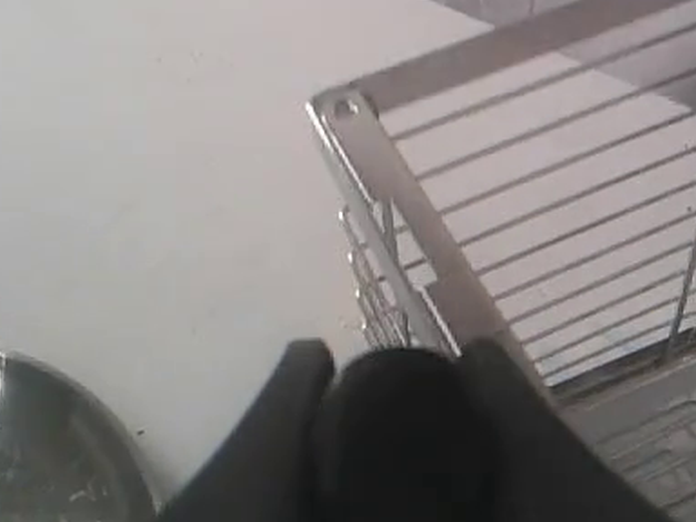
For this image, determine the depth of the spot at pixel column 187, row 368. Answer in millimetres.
~406 mm

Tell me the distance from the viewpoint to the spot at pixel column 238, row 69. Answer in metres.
~0.533 m

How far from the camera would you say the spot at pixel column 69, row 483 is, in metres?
~0.371 m

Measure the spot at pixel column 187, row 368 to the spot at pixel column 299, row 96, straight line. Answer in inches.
~7.3 in

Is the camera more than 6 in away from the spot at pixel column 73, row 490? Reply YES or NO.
YES

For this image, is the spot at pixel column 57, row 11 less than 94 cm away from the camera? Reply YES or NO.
YES

